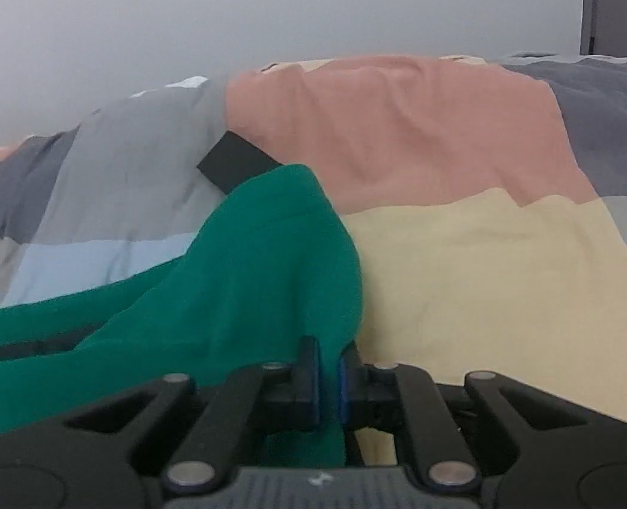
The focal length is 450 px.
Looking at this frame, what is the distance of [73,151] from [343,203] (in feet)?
0.78

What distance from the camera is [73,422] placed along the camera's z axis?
0.226 ft

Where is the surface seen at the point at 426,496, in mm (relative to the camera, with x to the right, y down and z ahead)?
(15, 33, 53)

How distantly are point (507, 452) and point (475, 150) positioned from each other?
0.19 m

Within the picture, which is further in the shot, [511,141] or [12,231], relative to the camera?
[12,231]

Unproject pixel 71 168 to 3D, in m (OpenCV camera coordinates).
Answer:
(-0.190, -0.067, 0.308)

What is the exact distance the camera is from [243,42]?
1309 mm

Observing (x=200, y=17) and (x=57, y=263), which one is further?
(x=200, y=17)

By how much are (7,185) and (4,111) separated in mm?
1491

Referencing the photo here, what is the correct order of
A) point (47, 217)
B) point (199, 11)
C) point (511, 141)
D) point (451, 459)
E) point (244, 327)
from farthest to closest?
point (199, 11) > point (47, 217) > point (511, 141) > point (244, 327) > point (451, 459)

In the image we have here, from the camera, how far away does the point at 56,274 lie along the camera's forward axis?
24.4 cm

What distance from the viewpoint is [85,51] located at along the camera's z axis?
126.8 cm

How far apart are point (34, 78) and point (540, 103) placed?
1.68m

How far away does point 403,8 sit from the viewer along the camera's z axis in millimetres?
1236

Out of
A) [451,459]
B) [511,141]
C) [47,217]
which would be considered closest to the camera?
[451,459]

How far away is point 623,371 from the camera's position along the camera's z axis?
0.408ft

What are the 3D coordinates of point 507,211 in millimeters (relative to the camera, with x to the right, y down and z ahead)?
(90, -20, 193)

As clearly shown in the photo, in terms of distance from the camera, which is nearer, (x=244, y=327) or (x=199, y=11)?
(x=244, y=327)

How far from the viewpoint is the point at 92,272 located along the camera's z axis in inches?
9.35

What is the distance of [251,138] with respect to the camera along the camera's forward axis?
27.1 cm

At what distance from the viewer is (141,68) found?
4.406 ft

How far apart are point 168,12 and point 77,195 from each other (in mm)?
1214

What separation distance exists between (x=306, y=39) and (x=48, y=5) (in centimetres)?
90.7
